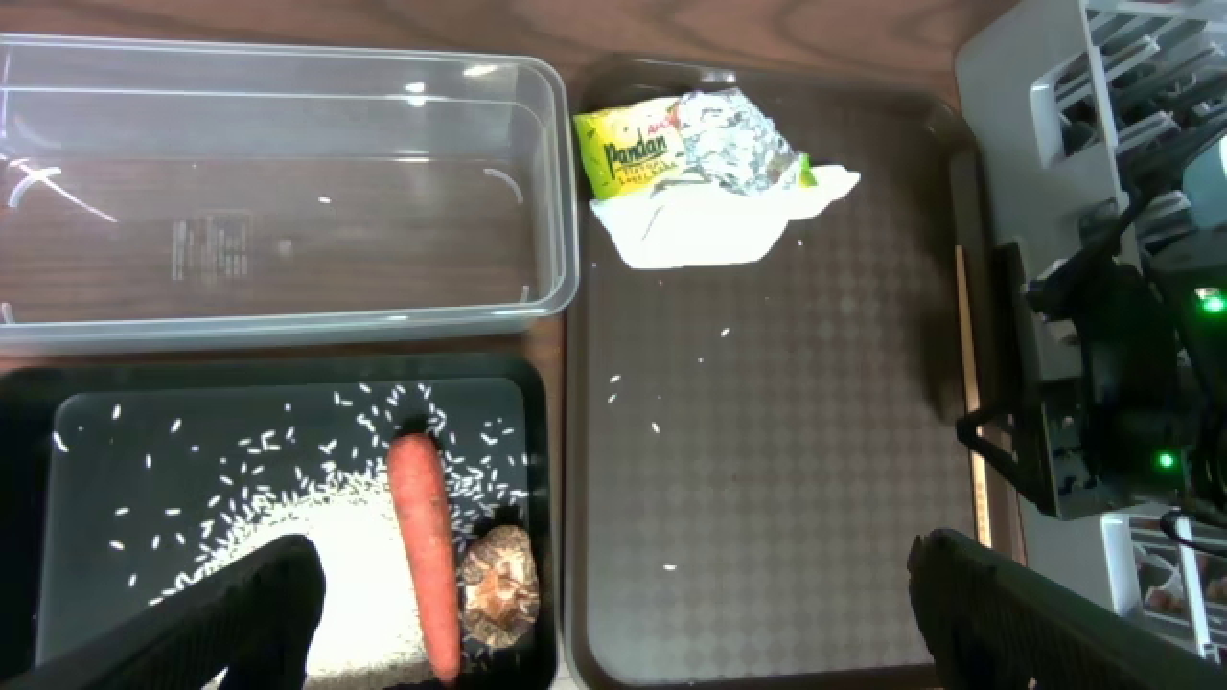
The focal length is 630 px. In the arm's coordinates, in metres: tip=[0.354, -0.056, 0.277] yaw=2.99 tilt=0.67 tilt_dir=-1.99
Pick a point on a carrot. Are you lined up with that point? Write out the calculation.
Carrot: pixel (415, 468)
Spot straight below the gripper: (516, 490)
Gap right in the picture ≈ -0.055 m
Gap up in the picture ≈ 0.012 m
Picture right, in the arm's axes = (cos(yaw), sin(yaw)) = (cos(2.99), sin(2.99)) = (-0.989, 0.151)
Picture up, in the arm's axes = (-sin(yaw), cos(yaw)) = (-0.151, -0.989)
Move = gap right × picture right + gap up × picture up = -0.055 × (-0.989, 0.151) + 0.012 × (-0.151, -0.989) = (0.053, -0.020) m
Target = tip + move = (0.354, -0.056) + (0.053, -0.020) = (0.407, -0.076) m
Distance to move = √(0.053² + (-0.020)²) = 0.057 m
Lined up (within 0.02 m)? 0.057 ≥ 0.02, so no
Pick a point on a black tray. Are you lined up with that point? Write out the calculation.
Black tray: pixel (752, 510)
Spot straight below the gripper: (516, 490)
Gap right in the picture ≈ 0.147 m
Gap up in the picture ≈ -0.013 m
Picture right, in the arm's axes = (cos(yaw), sin(yaw)) = (cos(2.99), sin(2.99)) = (-0.989, 0.151)
Picture up, in the arm's axes = (-sin(yaw), cos(yaw)) = (-0.151, -0.989)
Move = gap right × picture right + gap up × picture up = 0.147 × (-0.989, 0.151) + (-0.013) × (-0.151, -0.989) = (-0.143, 0.035) m
Target = tip + move = (0.354, -0.056) + (-0.143, 0.035) = (0.211, -0.021) m
Distance to move = √((-0.143)² + 0.035²) = 0.147 m
Lined up (within 0.02 m)? 0.147 ≥ 0.02, so no
